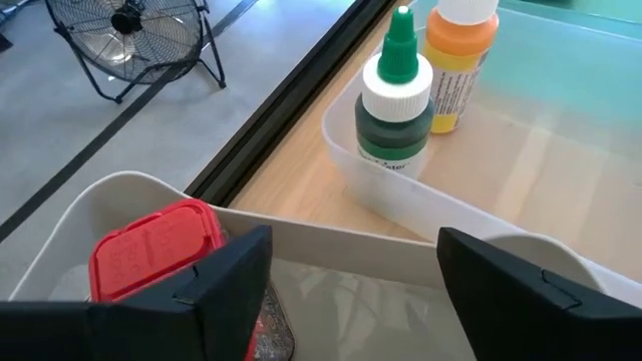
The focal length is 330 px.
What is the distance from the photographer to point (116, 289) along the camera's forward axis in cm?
10.6

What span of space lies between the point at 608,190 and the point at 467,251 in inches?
6.68

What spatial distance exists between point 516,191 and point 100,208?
0.724ft

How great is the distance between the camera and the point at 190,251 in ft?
0.36

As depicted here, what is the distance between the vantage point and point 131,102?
4.894 ft

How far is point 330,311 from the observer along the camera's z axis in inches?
6.94

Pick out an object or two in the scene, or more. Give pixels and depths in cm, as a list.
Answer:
- orange bottle (460, 60): 16.6 cm
- green bottle (394, 100): 12.0 cm
- red-capped jar (161, 250): 11.1 cm

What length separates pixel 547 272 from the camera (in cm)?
7.2

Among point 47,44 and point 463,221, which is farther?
point 47,44

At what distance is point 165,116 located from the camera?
4.670 feet

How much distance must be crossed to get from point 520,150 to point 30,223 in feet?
5.33

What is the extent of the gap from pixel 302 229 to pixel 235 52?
165.1 cm

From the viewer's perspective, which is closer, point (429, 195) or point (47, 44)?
point (429, 195)

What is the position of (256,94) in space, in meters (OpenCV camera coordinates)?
(-0.300, -0.394, 1.437)

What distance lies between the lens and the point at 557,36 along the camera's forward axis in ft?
0.61

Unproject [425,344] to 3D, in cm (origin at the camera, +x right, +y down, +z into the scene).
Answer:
(5.2, 8.1, 16.3)

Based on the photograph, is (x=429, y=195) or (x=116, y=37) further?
(x=116, y=37)

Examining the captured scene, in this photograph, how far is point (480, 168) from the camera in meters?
0.21
